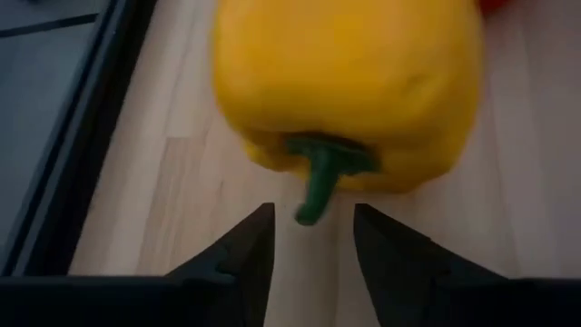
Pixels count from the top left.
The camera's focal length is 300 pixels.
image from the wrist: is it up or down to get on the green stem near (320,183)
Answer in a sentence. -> Head up to aim at the green stem near (320,183).
